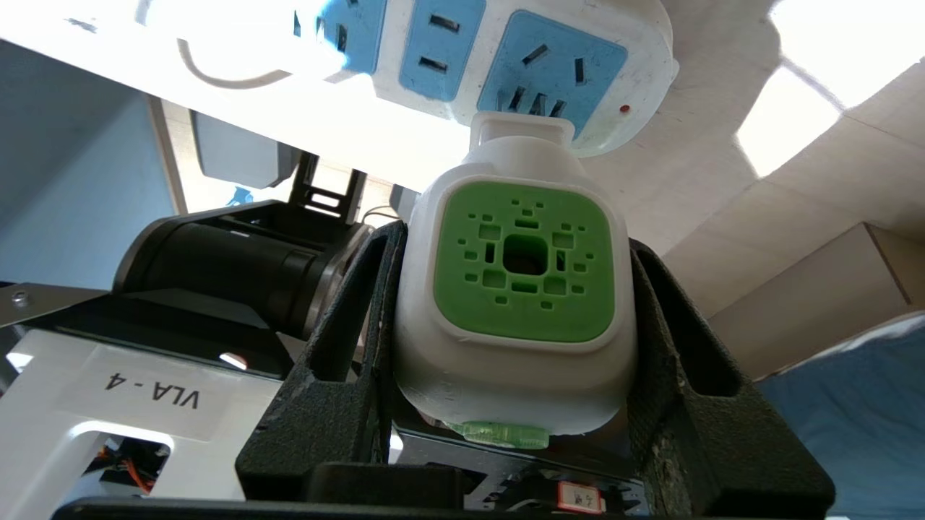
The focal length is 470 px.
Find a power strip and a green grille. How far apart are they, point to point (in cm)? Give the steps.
Power strip: at (557, 58), depth ≈ 13.1 cm
Green grille: at (525, 261), depth ≈ 10.9 cm
Gap across the image ≈ 5.8 cm
Depth gap = 13.1 - 10.9 = 2.2 cm
Straight-line distance = sqrt(gap across the image^2 + depth gap^2) = sqrt(5.8^2 + 2.2^2) = 6.2 cm
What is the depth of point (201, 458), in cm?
31.6
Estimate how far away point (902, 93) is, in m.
0.914
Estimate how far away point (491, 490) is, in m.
0.418
